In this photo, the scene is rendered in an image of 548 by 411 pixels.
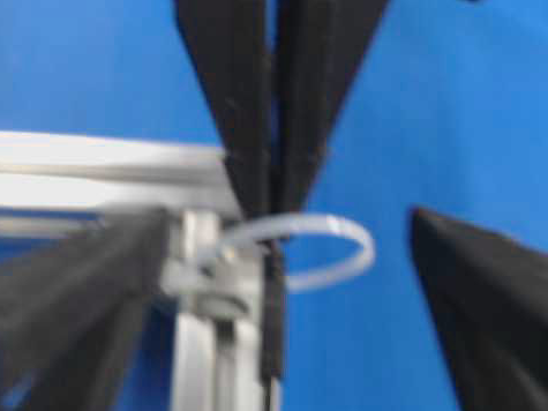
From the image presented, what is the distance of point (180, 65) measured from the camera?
332 millimetres

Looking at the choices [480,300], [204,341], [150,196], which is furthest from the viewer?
[150,196]

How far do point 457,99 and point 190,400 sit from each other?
193 mm

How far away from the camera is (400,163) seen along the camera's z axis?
314 millimetres

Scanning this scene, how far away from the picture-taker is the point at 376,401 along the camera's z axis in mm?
255

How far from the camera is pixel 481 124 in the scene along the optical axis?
1.091ft

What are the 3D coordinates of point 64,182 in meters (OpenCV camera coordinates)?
(-0.073, -0.008, 0.256)

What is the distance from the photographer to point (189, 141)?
1.011 feet

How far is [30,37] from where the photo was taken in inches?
13.04

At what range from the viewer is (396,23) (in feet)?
1.190

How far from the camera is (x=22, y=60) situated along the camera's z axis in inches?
12.71

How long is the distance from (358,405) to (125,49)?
18.8 cm

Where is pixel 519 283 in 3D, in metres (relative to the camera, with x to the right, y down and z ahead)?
(0.034, 0.011, 0.101)

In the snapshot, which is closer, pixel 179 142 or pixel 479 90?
pixel 179 142

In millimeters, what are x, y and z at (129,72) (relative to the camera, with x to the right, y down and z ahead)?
(-64, -59, 326)

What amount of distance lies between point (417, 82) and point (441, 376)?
0.469 feet

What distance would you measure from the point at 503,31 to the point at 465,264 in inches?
11.05

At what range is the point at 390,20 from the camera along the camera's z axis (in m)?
0.364

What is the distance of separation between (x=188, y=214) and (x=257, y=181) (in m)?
0.056

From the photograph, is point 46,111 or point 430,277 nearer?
point 430,277

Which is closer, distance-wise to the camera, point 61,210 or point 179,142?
point 61,210

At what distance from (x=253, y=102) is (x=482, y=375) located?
95mm

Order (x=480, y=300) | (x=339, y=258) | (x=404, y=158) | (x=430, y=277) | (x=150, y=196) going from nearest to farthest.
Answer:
(x=480, y=300), (x=430, y=277), (x=150, y=196), (x=339, y=258), (x=404, y=158)
